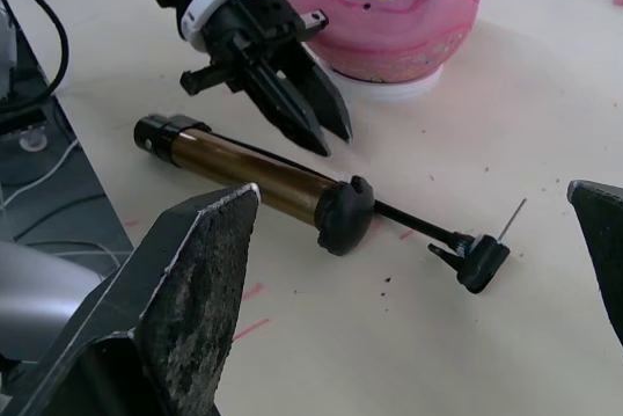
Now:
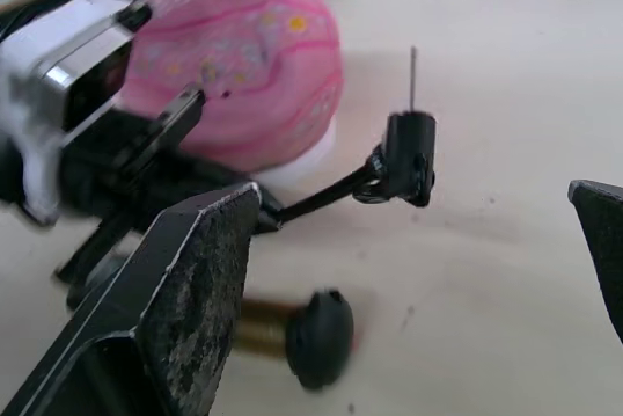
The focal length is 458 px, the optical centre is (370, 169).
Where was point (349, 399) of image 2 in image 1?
[389, 272]
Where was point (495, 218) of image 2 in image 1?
[556, 194]
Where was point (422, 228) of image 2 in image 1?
[490, 178]
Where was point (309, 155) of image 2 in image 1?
[411, 87]
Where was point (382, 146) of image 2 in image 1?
moved
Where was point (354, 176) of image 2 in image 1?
moved
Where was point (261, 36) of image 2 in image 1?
out of view
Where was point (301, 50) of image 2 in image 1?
out of view
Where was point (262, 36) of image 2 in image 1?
out of view
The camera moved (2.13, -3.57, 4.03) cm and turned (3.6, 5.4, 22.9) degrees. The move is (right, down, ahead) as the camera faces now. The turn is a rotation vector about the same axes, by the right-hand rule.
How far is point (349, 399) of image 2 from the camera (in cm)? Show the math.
Same point in image 1: (389, 272)
Lens distortion: small
Corrected for the turn = (389, 272) rotated by (-3.6, -5.4, -22.9) degrees = (392, 294)
Parallax in y = 294 − 399 = -105 px
Pixels from centre = 294 − 169 = 125 px
Depth = (focal length × move down − pixels from centre × move ahead) ÷ parallax = (458 × (-3.57) − 125 × 4.03) ÷ (-105) = (-1635.06 − 503.75) ÷ (-105) = -2138.81 ÷ (-105) = 20.4 cm
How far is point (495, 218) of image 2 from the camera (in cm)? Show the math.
Same point in image 1: (556, 194)
Lens distortion: small
Corrected for the turn = (556, 194) rotated by (-3.6, -5.4, -22.9) degrees = (509, 157)
Parallax in y = 157 − 218 = -61 px
Pixels from centre = 157 − 169 = -12 px
Depth = (focal length × move down − pixels from centre × move ahead) ÷ parallax = (458 × (-3.57) − (-12) × 4.03) ÷ (-61) = (-1635.06 − (-48.36)) ÷ (-61) = -1586.7 ÷ (-61) = 26.0 cm
